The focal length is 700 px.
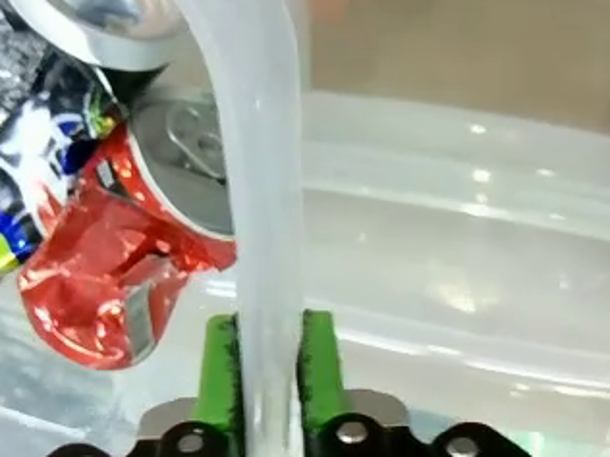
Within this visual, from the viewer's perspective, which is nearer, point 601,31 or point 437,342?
point 601,31

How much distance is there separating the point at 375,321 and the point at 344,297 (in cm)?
2.4

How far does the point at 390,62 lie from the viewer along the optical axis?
310 mm

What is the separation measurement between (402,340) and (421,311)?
0.028 m

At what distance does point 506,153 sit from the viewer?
0.982ft

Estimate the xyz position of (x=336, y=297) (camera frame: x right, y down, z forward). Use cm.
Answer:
(1.9, 4.1, 40.7)

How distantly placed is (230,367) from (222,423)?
0.050ft

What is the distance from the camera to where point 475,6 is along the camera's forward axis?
0.928ft

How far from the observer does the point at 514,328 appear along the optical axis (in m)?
0.385

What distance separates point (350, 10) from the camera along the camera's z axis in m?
0.300

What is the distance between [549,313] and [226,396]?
290 millimetres

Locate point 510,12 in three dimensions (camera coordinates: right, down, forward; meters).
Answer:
(0.089, -0.091, 0.280)

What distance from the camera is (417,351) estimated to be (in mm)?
416

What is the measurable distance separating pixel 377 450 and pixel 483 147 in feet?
0.725

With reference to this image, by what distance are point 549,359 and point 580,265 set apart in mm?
74

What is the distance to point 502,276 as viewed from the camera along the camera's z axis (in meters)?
0.365

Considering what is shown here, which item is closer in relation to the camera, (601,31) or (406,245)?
(601,31)

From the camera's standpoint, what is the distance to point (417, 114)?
0.321 m

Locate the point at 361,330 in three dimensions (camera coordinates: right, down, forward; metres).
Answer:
(0.035, 0.061, 0.417)

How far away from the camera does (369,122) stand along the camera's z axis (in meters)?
0.318
